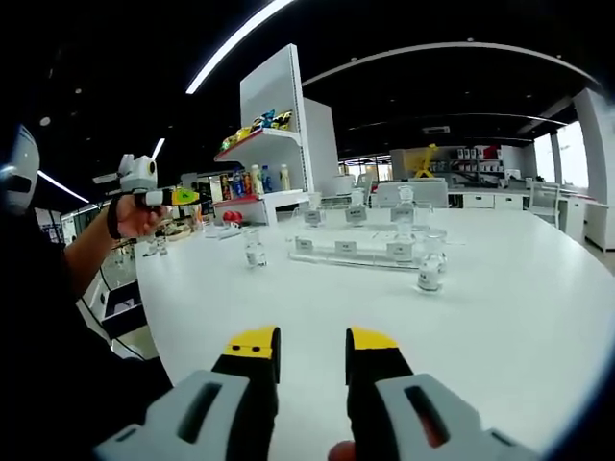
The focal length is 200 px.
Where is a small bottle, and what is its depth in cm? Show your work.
Location: (255, 250)
Endpoints: (250, 229), (257, 266)
Apparent span = sqrt((257 - 250)^2 + (266 - 229)^2) = 38 px
Actual span: about 8.8 cm
Depth = focal length * actual span / apparent span = 200 * 8.8 / 38 = 46.3 cm
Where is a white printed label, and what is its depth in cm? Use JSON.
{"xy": [347, 249], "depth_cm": 42.2}
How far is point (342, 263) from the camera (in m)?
0.432
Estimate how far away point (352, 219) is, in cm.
45.1
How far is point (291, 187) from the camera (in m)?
1.314
